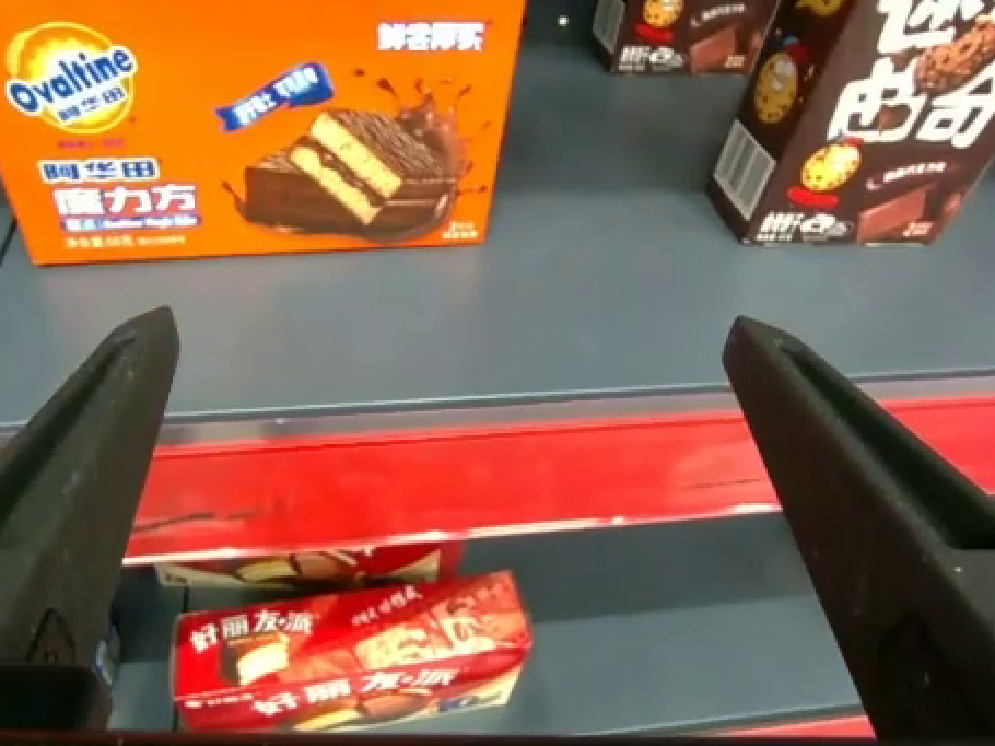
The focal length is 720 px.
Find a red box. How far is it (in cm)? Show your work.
Position in the image: (361, 659)
Edges: (172, 684), (530, 636)
Apparent span = √((530 − 172)² + (684 − 636)²) = 361 px
Real span ≈ 25.2 cm
Distance = focal length × real span / apparent span = 720 × 25.2 / 361 = 50.3 cm
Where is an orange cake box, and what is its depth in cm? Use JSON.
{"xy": [241, 108], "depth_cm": 23.6}
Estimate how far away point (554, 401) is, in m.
0.236
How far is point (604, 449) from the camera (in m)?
0.244
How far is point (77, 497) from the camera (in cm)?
8.2
